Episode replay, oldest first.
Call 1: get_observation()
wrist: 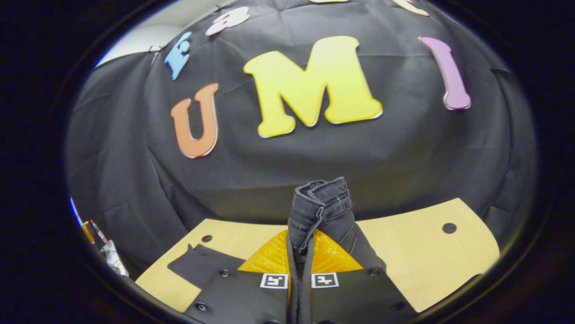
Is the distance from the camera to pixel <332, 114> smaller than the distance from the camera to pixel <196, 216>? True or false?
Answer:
true
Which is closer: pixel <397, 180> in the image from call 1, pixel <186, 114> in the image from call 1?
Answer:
pixel <397, 180> in the image from call 1
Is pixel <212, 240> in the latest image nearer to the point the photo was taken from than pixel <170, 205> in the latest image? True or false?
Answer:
true
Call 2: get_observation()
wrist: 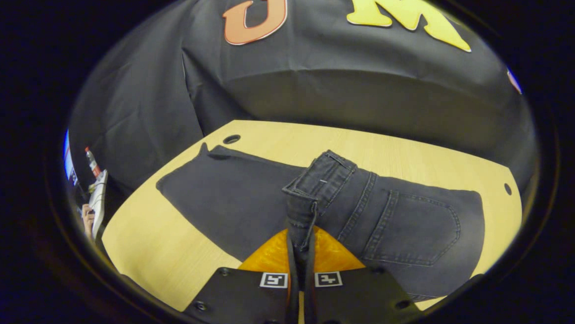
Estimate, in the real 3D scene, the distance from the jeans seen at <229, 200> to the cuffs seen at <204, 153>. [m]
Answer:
around 0.228 m
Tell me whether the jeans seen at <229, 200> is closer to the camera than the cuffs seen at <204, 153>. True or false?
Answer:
true
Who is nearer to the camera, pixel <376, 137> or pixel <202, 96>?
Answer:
pixel <376, 137>
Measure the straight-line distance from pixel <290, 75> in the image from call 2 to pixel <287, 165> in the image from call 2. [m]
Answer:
around 0.298 m
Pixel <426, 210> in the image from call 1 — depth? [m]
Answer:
around 0.369 m
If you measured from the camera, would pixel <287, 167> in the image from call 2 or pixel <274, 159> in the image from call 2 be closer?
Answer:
pixel <287, 167> in the image from call 2
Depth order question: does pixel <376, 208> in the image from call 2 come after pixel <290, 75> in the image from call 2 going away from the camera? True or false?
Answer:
false
